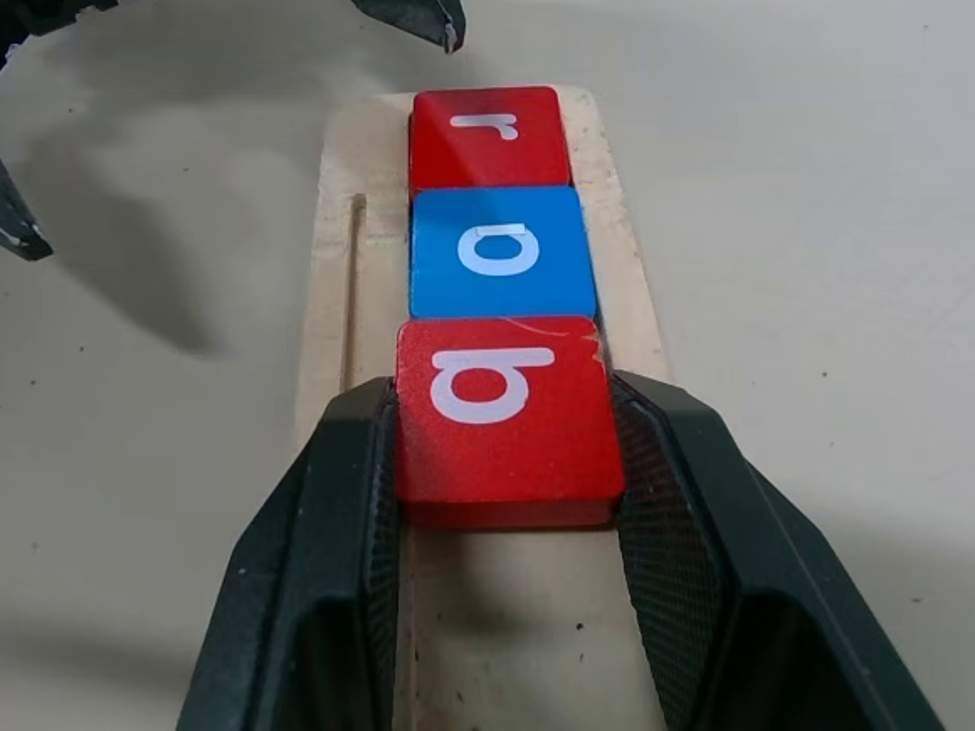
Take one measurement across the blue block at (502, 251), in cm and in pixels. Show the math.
True size ≈ 3.0 cm
Endpoints: (412, 253), (587, 251)
Size in the image = √((587 - 412)² + (253 - 251)²) = 175 px
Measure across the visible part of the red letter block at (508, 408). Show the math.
True size ≈ 2.9 cm
Endpoints: (506, 320), (511, 527)
Size in the image = √((511 - 506)² + (527 - 320)²) = 207 px
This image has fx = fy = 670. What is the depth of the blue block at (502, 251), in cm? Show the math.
Depth = focal length · true size / size in the image = 670 · 3.0 / 175 = 11.5 cm
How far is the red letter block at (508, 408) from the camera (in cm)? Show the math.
Depth = focal length · true size / size in the image = 670 · 2.9 / 207 = 9.4 cm
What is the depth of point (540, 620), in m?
0.09
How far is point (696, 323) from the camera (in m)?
0.12
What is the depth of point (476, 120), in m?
0.13
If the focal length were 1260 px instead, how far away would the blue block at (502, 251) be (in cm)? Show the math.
Depth = focal length · true size / size in the image = 1260 · 3.0 / 175 = 21.6 cm
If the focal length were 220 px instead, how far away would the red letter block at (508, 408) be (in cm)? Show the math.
Depth = focal length · true size / size in the image = 220 · 2.9 / 207 = 3.1 cm
